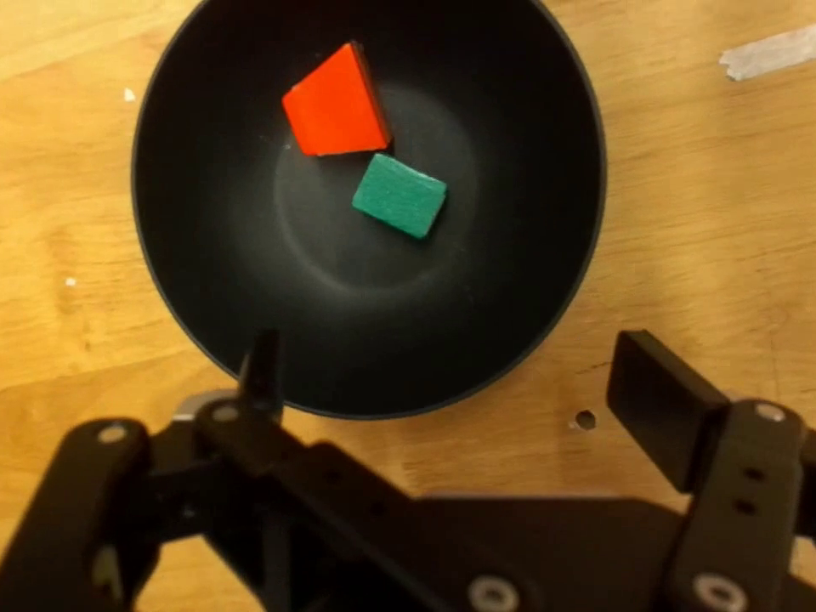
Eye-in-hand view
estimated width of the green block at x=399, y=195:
33 mm.
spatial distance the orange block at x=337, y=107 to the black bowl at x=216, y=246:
79 mm.
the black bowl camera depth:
268 mm.
